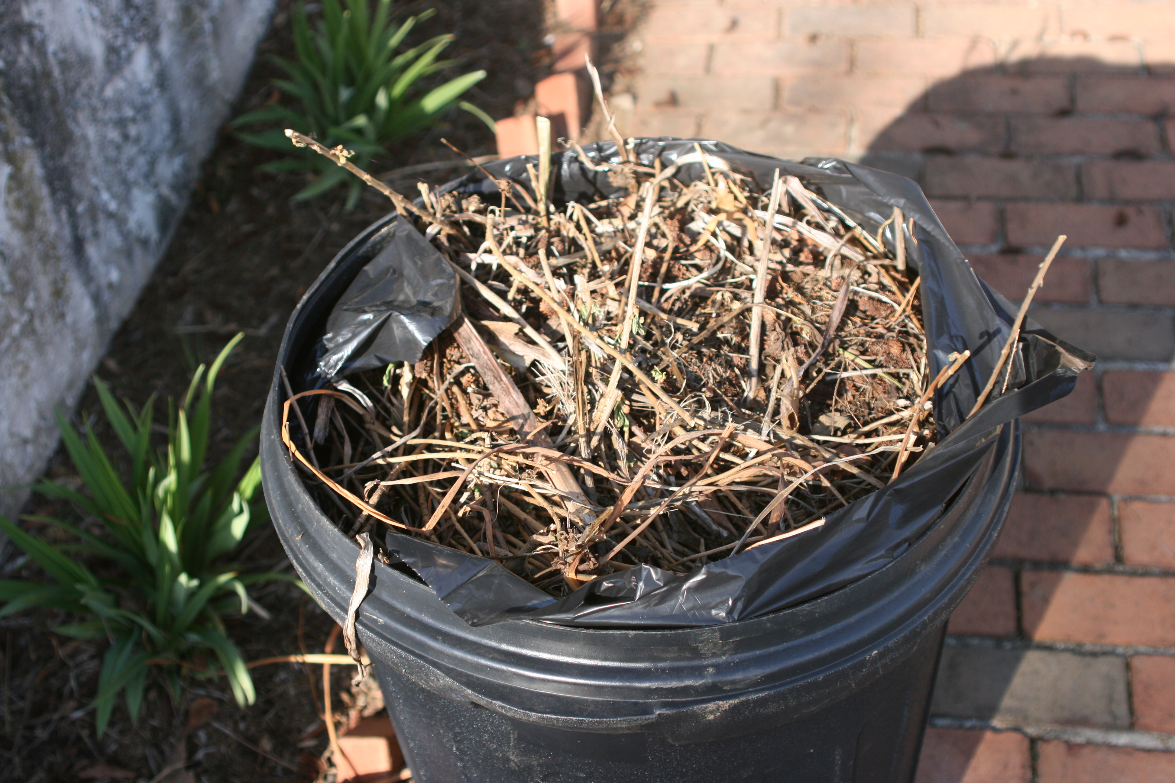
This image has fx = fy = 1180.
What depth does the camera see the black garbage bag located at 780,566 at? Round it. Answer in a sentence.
The black garbage bag located at 780,566 has a depth from the camera of 0.71 meters.
